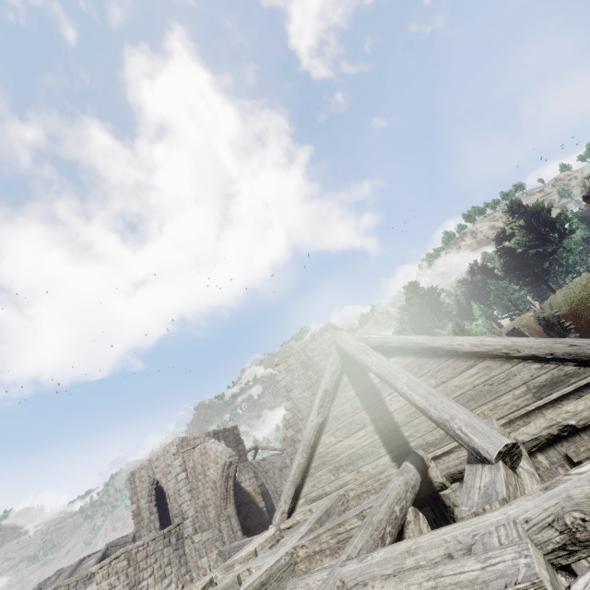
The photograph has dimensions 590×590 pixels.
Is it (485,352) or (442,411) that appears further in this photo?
(485,352)

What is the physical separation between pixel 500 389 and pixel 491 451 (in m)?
3.17

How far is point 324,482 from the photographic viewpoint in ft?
25.2

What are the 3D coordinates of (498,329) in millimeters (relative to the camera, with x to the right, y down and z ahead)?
(20370, 3464, 29562)

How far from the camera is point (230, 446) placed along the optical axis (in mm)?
22859

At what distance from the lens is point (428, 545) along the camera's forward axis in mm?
2578

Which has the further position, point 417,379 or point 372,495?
point 372,495

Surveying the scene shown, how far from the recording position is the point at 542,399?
5.66 meters

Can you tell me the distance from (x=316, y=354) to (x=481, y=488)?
13.6 m

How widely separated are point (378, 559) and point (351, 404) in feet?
16.1

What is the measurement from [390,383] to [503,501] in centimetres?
277

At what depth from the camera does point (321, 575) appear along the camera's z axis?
10.1 ft

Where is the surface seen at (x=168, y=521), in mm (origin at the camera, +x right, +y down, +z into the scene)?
(-9232, 16483, 21484)

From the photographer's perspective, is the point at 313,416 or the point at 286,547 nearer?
the point at 286,547

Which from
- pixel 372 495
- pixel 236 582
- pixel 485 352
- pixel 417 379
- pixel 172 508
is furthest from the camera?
pixel 172 508

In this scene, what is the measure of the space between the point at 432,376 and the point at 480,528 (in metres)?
4.66

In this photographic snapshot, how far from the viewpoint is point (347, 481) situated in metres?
7.38

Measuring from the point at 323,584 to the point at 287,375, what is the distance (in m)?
14.5

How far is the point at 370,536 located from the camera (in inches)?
140

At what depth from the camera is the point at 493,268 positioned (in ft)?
171

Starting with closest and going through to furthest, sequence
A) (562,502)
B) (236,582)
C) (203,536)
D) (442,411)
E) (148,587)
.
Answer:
(236,582), (562,502), (442,411), (148,587), (203,536)

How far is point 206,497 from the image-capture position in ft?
59.2

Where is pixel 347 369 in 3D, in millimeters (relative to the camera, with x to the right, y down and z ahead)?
(1393, 1985, 7891)
